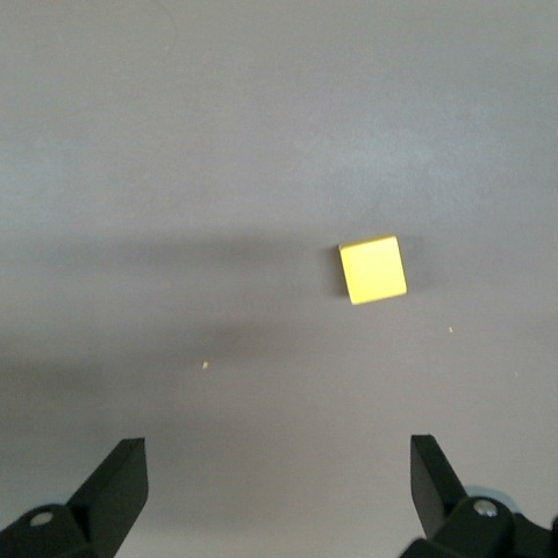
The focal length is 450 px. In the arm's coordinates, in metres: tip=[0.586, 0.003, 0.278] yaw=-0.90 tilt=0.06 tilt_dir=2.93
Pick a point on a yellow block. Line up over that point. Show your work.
Yellow block: at (371, 262)
Where the gripper would land: (307, 298)
Error right in the picture ≈ 0.057 m
Error up in the picture ≈ 0.041 m
Picture right, in the arm's axes = (cos(yaw), sin(yaw)) = (cos(-0.90), sin(-0.90)) = (0.622, -0.783)
Picture up, in the arm's axes = (-sin(yaw), cos(yaw)) = (0.783, 0.622)
Move = error right × picture right + error up × picture up = 0.057 × (0.622, -0.783) + 0.041 × (0.783, 0.622) = (0.068, -0.019) m
Goal = tip + move = (0.586, 0.003) + (0.068, -0.019) = (0.654, -0.016) m
Length of the move = √(0.068² + (-0.019)²) = 0.071 m
Lined up to begin with (within 0.02 m)? 0.071 ≥ 0.02, so no
